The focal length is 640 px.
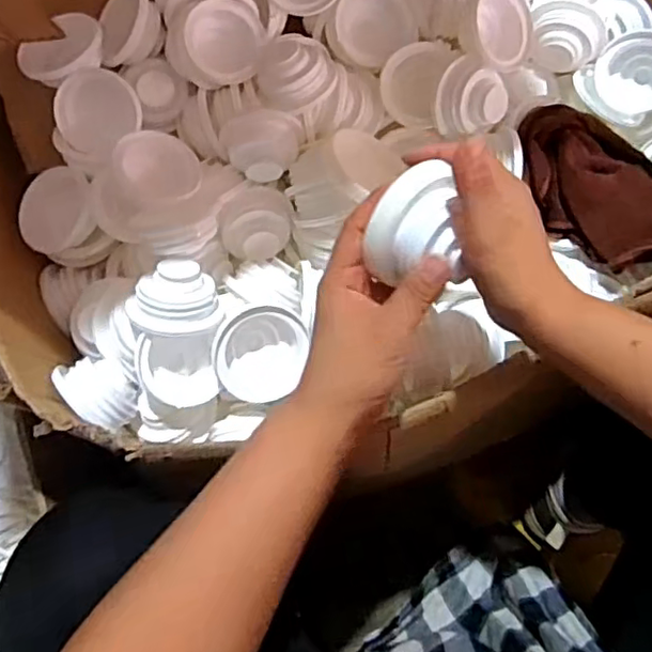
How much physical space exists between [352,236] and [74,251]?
0.948ft

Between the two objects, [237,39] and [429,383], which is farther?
[237,39]

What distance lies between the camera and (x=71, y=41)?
52.2 cm

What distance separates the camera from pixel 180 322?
19.78 inches

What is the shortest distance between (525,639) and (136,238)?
43.2 centimetres

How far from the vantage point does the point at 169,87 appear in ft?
1.785

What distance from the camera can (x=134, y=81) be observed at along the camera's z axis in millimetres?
534

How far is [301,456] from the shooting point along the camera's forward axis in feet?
1.189

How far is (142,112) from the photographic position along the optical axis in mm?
537

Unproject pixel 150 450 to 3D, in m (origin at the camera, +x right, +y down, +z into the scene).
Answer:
(-0.114, 0.074, 0.438)

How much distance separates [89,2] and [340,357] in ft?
1.372

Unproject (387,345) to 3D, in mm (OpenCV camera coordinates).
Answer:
(33, 7, 360)

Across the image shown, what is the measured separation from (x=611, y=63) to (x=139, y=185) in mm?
454

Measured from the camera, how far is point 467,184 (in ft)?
1.078

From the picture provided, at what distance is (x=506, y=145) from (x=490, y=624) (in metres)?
0.386

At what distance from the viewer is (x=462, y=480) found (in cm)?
81.1

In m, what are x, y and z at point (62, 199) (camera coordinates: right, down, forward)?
(-0.230, -0.114, 0.548)

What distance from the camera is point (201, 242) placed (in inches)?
20.27

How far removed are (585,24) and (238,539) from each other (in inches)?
19.55
